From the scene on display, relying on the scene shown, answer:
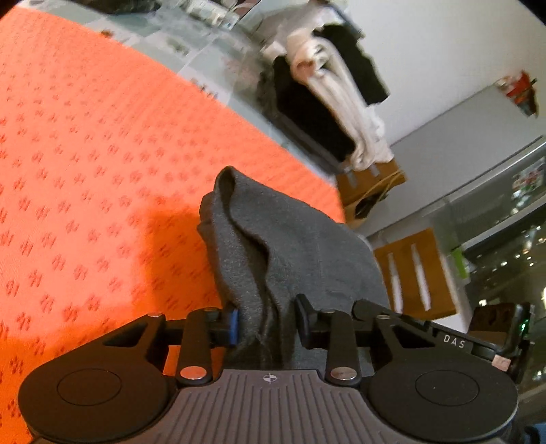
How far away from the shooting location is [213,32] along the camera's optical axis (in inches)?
20.25

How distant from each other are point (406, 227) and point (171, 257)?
3.882ft

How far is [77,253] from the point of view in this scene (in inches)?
5.55

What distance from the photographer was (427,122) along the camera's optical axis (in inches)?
45.80

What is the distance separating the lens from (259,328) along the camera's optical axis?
0.418 ft

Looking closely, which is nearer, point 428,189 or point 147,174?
point 147,174

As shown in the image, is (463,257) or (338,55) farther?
(463,257)

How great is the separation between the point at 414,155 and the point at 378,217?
414 mm

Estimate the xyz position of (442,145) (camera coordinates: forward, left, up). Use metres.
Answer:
(1.055, -0.908, 0.489)

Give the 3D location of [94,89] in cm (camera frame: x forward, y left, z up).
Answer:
(19.5, 19.2, 16.3)

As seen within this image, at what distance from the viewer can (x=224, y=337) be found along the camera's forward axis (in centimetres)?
9.8

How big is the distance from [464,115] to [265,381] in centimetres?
158.2

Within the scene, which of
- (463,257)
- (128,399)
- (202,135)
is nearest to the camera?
(128,399)

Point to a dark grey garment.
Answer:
[293, 246]

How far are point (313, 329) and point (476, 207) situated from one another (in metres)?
1.408

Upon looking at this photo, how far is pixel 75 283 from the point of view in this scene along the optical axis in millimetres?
132

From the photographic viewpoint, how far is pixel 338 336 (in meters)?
0.082

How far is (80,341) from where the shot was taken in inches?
4.67

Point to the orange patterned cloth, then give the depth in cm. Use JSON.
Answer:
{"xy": [85, 171], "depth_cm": 16.6}
